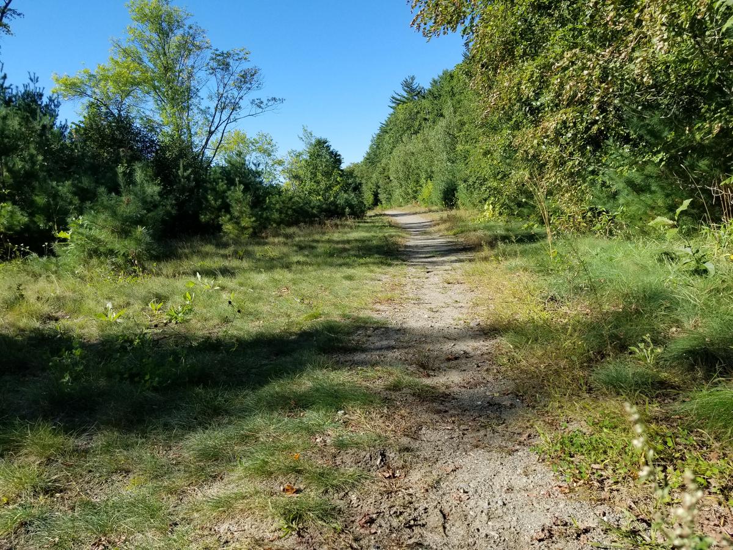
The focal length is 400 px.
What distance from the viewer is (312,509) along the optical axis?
2.03 metres

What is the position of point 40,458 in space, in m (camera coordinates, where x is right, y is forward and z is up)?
(-2.06, 2.55, -1.16)

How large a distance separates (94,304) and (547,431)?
6.19m

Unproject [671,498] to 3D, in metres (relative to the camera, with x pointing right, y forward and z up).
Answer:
(1.47, 1.95, -1.08)

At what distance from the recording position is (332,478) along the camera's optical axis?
2.24 meters

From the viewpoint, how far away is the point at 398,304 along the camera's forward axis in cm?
612

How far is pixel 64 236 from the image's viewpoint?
7359 millimetres

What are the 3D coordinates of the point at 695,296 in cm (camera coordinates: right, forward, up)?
(306, 375, -20)

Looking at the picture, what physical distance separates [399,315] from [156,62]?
28931mm

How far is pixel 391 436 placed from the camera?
267 centimetres

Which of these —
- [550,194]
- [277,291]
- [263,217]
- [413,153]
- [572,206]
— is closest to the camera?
[277,291]

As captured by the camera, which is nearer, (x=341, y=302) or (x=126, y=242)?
(x=341, y=302)

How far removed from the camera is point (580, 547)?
176cm

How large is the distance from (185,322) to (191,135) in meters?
25.5

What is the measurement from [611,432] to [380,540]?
4.94 ft

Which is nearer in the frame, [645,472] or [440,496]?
[645,472]

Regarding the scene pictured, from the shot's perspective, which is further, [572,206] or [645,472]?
[572,206]

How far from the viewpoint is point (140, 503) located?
212cm

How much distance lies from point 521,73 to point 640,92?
205 centimetres

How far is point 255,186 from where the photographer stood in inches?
610

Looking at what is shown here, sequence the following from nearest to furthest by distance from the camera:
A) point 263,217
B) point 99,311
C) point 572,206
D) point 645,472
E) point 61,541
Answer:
point 645,472
point 61,541
point 99,311
point 572,206
point 263,217

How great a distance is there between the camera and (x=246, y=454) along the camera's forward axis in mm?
2498

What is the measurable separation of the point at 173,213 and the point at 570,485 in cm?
1084
